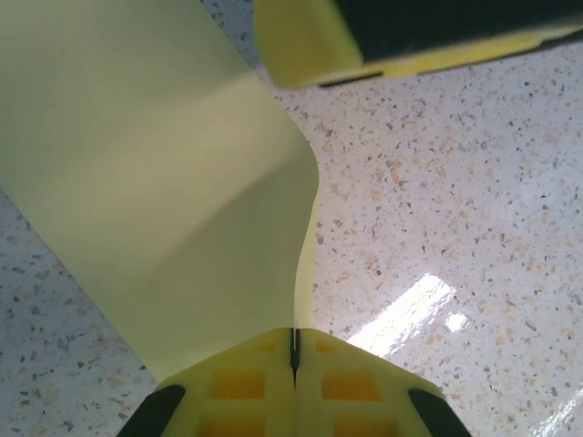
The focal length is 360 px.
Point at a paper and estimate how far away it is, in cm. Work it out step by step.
Position in the image: (152, 161)
Opposite edges: (46, 242), (256, 78)
Apparent size = √((256 − 46)² + (242 − 78)²) = 266 px
Real size ≈ 9.7 cm
Depth = focal length × real size / apparent size = 360 × 9.7 / 266 = 13.1 cm
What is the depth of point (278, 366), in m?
0.070
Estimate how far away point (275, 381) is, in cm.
6.5
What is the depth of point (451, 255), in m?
0.148
